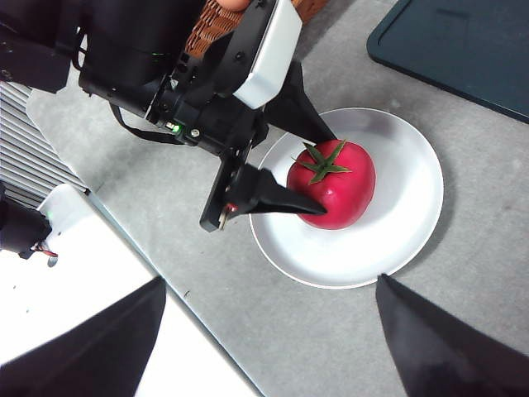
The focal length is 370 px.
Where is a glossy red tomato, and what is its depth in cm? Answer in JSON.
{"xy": [333, 173], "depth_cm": 29.3}
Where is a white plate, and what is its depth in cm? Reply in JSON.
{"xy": [345, 258], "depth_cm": 34.2}
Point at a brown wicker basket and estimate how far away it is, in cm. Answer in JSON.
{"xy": [217, 21], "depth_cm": 53.9}
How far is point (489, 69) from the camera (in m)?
0.354
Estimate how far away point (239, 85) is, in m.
0.198
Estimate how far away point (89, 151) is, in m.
0.558
